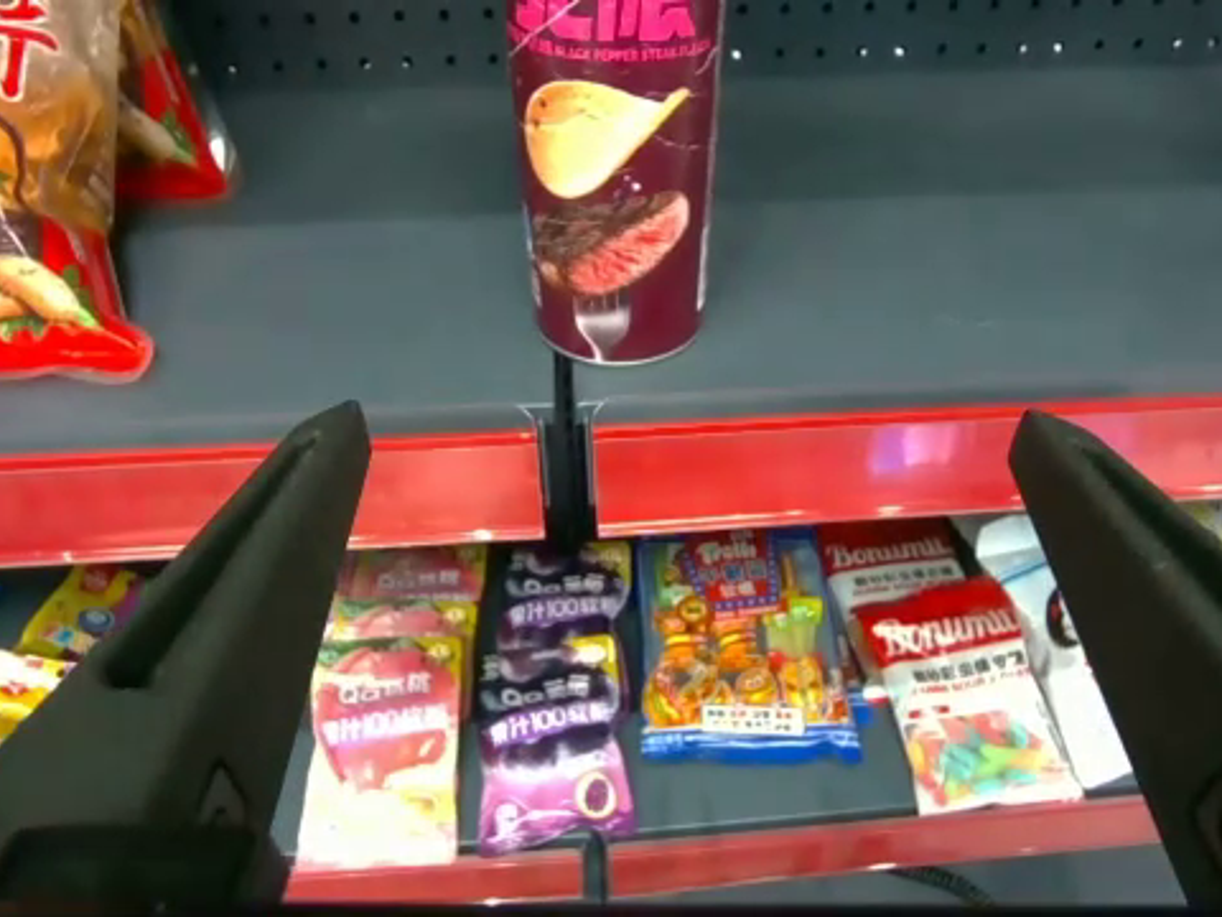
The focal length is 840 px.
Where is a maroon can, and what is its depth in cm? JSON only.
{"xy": [614, 59], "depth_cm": 22.0}
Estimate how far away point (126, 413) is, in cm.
28.6
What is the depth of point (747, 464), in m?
0.286
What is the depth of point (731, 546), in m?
0.717
